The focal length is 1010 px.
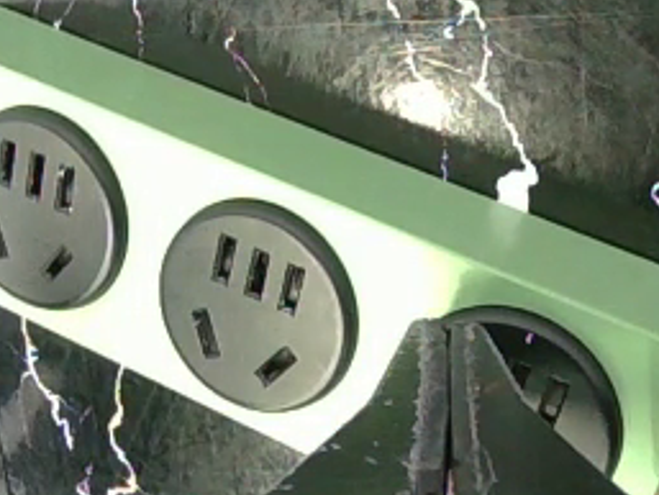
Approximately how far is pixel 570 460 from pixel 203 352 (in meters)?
0.093

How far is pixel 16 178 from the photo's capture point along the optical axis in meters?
0.182

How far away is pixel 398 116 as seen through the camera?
18.0 centimetres

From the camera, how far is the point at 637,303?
14.8 cm

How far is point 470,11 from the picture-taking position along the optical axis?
0.168 metres

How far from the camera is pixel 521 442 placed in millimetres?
96

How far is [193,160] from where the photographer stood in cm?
16.7

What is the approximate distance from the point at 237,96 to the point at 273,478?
0.265 feet

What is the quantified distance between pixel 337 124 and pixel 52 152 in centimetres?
4.9

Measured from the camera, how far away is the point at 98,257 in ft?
0.586

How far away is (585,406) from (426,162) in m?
0.056

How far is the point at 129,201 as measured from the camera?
175 millimetres

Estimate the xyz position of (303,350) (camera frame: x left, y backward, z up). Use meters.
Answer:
(0.004, -0.164, -0.016)

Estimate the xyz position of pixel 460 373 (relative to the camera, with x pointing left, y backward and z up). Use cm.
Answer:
(-1.6, -12.0, -1.5)

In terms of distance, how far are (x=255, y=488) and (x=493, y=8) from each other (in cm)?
11.4

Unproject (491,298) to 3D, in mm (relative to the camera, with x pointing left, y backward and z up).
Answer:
(-24, -150, -8)

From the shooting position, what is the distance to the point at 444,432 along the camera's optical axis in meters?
0.102
